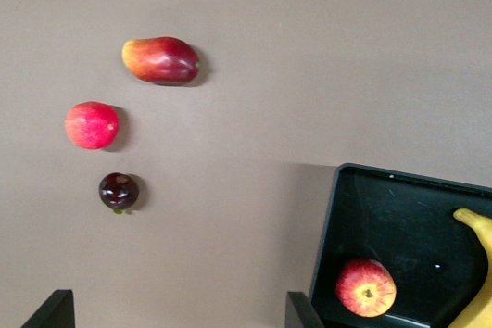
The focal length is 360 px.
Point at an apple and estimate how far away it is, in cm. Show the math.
Pixel: (365, 288)
Edge pixels: (346, 308), (385, 268)
Size in the image = √((385 - 346)² + (308 - 268)²) = 56 px
Physical size ≈ 7.0 cm
Depth = focal length × physical size / size in the image = 360 × 7.0 / 56 = 45.0 cm
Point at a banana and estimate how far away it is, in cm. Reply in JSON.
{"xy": [473, 304], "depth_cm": 45.3}
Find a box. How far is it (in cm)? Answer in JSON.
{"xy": [337, 227], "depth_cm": 50.8}
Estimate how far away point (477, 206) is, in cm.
45.9
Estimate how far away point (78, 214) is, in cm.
62.8
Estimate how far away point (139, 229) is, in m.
0.597
